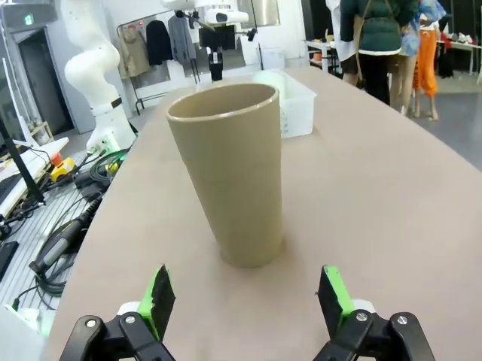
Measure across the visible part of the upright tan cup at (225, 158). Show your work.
Real size ≈ 16.6 cm
Opposite edges: (222, 86), (231, 264)
Size in the image = √((231 − 222)² + (264 − 86)²) = 178 px
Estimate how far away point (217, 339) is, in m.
0.202
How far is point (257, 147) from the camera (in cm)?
18.1
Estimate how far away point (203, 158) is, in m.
0.183
